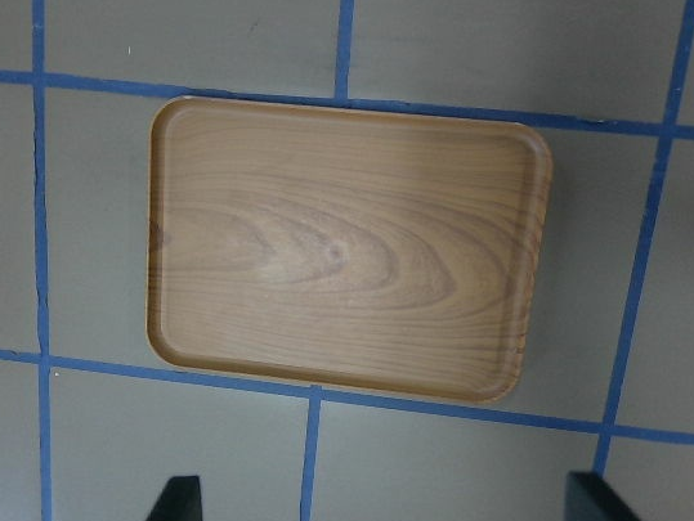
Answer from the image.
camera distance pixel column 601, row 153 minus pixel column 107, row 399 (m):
-0.073
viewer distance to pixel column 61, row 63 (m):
0.468
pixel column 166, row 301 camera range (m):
0.497
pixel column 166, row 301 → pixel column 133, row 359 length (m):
0.064
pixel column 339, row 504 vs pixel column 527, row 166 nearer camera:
pixel column 527, row 166
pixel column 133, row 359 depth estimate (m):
0.512
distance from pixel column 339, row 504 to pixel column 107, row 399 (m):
0.226
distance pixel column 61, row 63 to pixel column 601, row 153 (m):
0.423
